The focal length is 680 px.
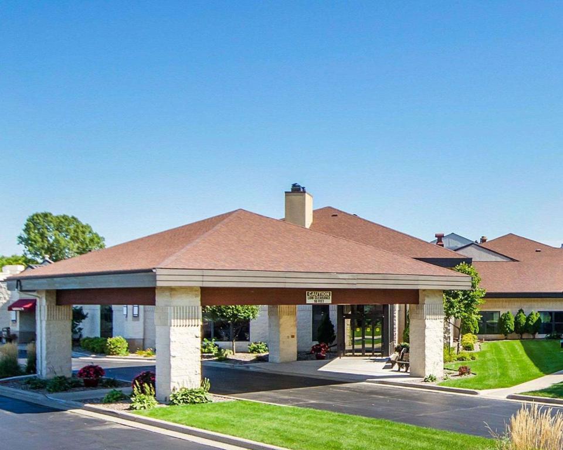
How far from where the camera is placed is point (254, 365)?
32.9m

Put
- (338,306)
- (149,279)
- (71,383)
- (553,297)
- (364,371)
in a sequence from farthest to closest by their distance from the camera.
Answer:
1. (553,297)
2. (338,306)
3. (364,371)
4. (71,383)
5. (149,279)

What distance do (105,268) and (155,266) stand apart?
13.6 feet

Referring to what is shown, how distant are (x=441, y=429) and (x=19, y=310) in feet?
121

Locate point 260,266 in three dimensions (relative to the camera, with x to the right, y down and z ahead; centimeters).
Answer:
(-67, 129, 2112)

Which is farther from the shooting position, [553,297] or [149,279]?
[553,297]

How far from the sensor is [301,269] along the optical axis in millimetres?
21844

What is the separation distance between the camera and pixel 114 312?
44.1m

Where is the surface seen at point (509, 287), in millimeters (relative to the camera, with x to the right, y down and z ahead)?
(15602, 4266, 46188)

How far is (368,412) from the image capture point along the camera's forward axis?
60.7 ft

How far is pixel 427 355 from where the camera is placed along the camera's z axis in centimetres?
2544

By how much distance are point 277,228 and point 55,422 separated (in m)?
11.4

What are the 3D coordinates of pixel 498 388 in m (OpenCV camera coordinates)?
(7.36, 5.57, 22.97)

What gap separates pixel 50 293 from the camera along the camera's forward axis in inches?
1034

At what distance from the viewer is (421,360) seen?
25609mm

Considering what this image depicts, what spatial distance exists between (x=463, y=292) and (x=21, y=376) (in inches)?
863

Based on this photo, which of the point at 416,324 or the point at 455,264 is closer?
the point at 416,324

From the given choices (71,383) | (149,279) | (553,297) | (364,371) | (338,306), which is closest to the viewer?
(149,279)

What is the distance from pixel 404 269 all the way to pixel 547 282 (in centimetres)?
2624

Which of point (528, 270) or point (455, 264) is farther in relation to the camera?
point (528, 270)

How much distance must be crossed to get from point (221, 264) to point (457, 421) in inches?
317

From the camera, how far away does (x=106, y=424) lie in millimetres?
17375

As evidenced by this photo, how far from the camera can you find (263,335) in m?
39.2
